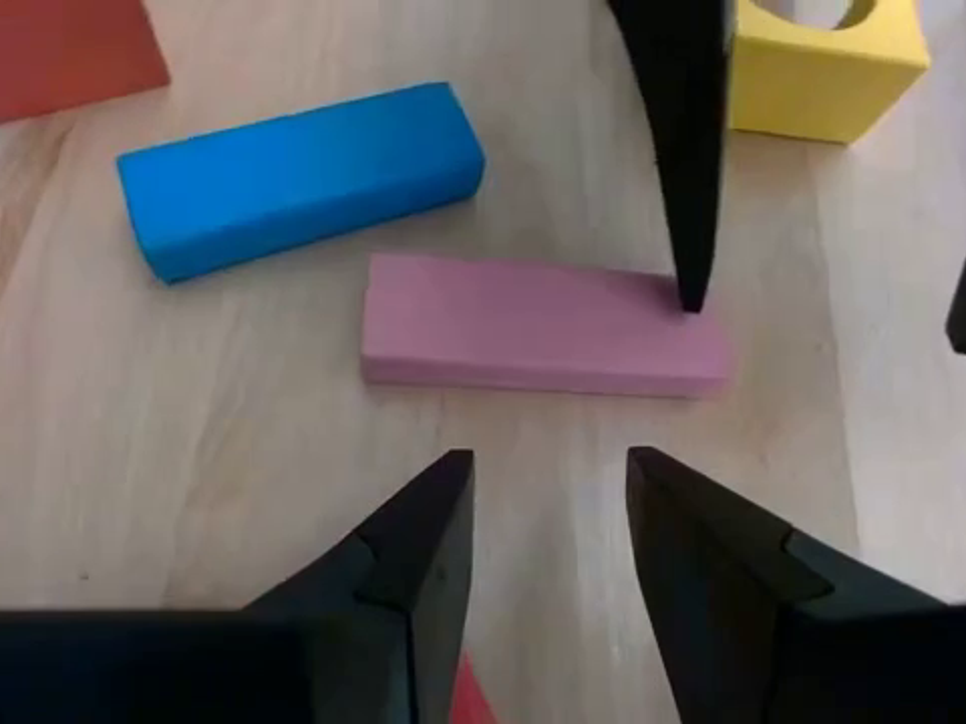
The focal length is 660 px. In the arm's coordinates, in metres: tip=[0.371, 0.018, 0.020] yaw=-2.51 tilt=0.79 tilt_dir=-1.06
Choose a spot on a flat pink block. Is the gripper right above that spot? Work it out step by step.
Flat pink block: pixel (540, 330)
Spot straight below the gripper: (523, 507)
Gap right in the image ≈ 0.002 m
Gap up in the image ≈ 0.033 m
Image right, in the arm's axes = (cos(yaw), sin(yaw)) = (cos(-2.51), sin(-2.51)) = (-0.807, -0.590)
Image up, in the arm's axes = (-sin(yaw), cos(yaw)) = (0.590, -0.807)
Move = gap right × image right + gap up × image up = 0.002 × (-0.807, -0.590) + 0.033 × (0.590, -0.807) = (0.018, -0.028) m
New position = tip + move = (0.371, 0.018) + (0.018, -0.028) = (0.389, -0.010) m
Distance to move = √(0.018² + (-0.028)²) = 0.033 m
Lined up (within 0.02 m)? 0.033 ≥ 0.02, so no
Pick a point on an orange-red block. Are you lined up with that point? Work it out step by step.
Orange-red block: pixel (39, 49)
Spot straight below the gripper: (523, 507)
Gap right in the image ≈ -0.105 m
Gap up in the image ≈ 0.087 m
Image right, in the arm's axes = (cos(yaw), sin(yaw)) = (cos(-2.51), sin(-2.51)) = (-0.807, -0.590)
Image up, in the arm's axes = (-sin(yaw), cos(yaw)) = (0.590, -0.807)
Move = gap right × image right + gap up × image up = -0.105 × (-0.807, -0.590) + 0.087 × (0.590, -0.807) = (0.136, -0.008) m
New position = tip + move = (0.371, 0.018) + (0.136, -0.008) = (0.507, 0.010) m
Distance to move = √(0.136² + (-0.008)²) = 0.136 m
Lined up (within 0.02 m)? 0.136 ≥ 0.02, so no
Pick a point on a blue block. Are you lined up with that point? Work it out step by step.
Blue block: pixel (300, 179)
Spot straight below the gripper: (523, 507)
Gap right in the image ≈ -0.049 m
Gap up in the image ≈ 0.063 m
Image right, in the arm's axes = (cos(yaw), sin(yaw)) = (cos(-2.51), sin(-2.51)) = (-0.807, -0.590)
Image up, in the arm's axes = (-sin(yaw), cos(yaw)) = (0.590, -0.807)
Move = gap right × image right + gap up × image up = -0.049 × (-0.807, -0.590) + 0.063 × (0.590, -0.807) = (0.077, -0.022) m
New position = tip + move = (0.371, 0.018) + (0.077, -0.022) = (0.448, -0.004) m
Distance to move = √(0.077² + (-0.022)²) = 0.080 m
Lined up (within 0.02 m)? 0.080 ≥ 0.02, so no
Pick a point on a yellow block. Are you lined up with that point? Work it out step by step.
Yellow block: pixel (836, 59)
Spot straight below the gripper: (523, 507)
Gap right in the image ≈ 0.075 m
Gap up in the image ≈ 0.104 m
Image right, in the arm's axes = (cos(yaw), sin(yaw)) = (cos(-2.51), sin(-2.51)) = (-0.807, -0.590)
Image up, in the arm's axes = (-sin(yaw), cos(yaw)) = (0.590, -0.807)
Move = gap right × image right + gap up × image up = 0.075 × (-0.807, -0.590) + 0.104 × (0.590, -0.807) = (0.001, -0.128) m
New position = tip + move = (0.371, 0.018) + (0.001, -0.128) = (0.372, -0.110) m
Distance to move = √(0.001² + (-0.128)²) = 0.128 m
Lined up (within 0.02 m)? 0.128 ≥ 0.02, so no
